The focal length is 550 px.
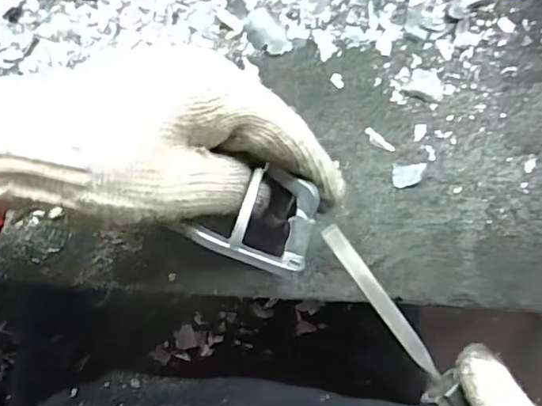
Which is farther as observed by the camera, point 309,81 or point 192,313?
point 192,313

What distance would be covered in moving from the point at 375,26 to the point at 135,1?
0.153 m

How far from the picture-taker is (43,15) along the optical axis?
1.195ft

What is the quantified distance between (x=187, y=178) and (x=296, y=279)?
0.117 meters

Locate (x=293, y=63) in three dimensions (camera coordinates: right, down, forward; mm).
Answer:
(15, -86, 358)

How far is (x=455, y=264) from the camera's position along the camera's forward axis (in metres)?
0.334

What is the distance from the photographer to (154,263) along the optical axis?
0.336m

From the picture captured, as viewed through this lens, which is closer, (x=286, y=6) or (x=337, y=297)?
(x=337, y=297)

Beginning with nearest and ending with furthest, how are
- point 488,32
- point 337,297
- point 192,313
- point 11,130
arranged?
point 11,130
point 337,297
point 488,32
point 192,313

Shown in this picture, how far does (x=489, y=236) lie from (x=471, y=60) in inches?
4.51

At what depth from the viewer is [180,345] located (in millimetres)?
445

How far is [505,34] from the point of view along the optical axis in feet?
1.190

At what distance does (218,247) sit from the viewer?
0.841 ft

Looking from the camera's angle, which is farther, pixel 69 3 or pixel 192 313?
pixel 192 313

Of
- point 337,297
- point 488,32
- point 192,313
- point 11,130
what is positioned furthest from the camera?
point 192,313

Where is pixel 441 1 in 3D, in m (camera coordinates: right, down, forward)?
(0.111, -0.129, 0.364)

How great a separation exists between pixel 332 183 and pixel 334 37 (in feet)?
0.407

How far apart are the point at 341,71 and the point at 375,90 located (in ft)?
0.081

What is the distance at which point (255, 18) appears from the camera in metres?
0.360

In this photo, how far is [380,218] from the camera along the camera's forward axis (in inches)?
13.37

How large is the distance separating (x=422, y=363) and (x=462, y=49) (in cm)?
21.1

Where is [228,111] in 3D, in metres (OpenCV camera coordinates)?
(-0.018, -0.039, 0.248)

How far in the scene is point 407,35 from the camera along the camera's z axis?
1.187 feet
